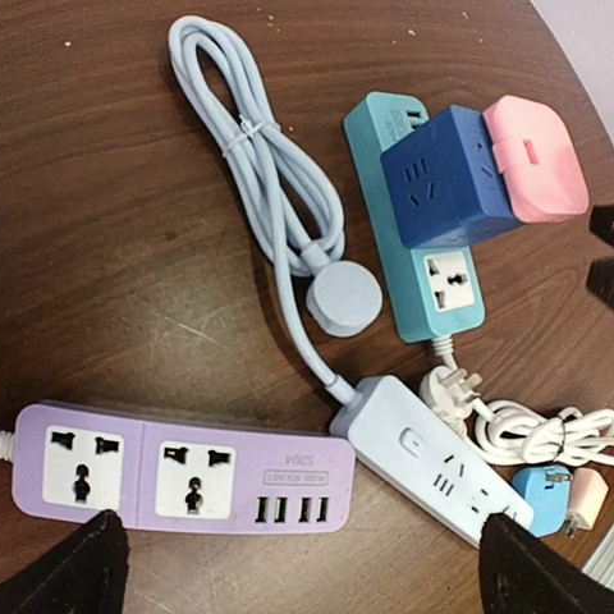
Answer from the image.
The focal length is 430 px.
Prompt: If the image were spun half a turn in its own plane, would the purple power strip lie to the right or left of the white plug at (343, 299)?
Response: right

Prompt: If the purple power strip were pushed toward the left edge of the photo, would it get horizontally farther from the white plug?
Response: yes

